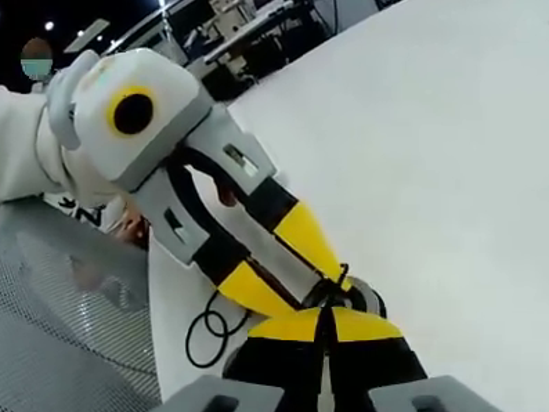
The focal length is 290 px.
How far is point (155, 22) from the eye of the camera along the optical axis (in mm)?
4560

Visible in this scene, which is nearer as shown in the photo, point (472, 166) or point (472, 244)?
point (472, 244)

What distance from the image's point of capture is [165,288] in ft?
0.86

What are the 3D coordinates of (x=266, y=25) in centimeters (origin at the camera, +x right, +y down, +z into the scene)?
(-3.4, -45.1, 63.8)

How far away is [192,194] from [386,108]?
202 mm

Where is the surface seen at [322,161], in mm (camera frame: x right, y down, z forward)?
(44, -41, 261)

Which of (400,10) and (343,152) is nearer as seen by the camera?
(343,152)

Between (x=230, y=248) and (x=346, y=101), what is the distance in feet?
0.80

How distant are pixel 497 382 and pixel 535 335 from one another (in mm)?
27

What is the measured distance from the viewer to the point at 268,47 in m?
3.25

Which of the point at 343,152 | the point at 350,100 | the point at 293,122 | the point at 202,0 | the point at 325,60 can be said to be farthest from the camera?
the point at 202,0

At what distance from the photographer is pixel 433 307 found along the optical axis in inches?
4.85

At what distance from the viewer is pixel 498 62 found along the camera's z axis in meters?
0.21

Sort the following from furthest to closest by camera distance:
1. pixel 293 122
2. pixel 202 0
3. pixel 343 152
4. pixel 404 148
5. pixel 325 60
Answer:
pixel 202 0 > pixel 325 60 > pixel 293 122 > pixel 343 152 > pixel 404 148

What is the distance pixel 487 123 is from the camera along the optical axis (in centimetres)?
17.3

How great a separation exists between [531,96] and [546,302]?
178 millimetres

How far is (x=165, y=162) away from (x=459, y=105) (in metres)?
0.24

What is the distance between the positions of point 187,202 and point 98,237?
21.1 cm

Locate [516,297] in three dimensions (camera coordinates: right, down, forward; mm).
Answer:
(109, 48, 97)

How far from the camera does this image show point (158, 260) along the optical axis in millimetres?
304

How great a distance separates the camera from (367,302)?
0.13 meters

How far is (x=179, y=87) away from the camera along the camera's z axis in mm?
141
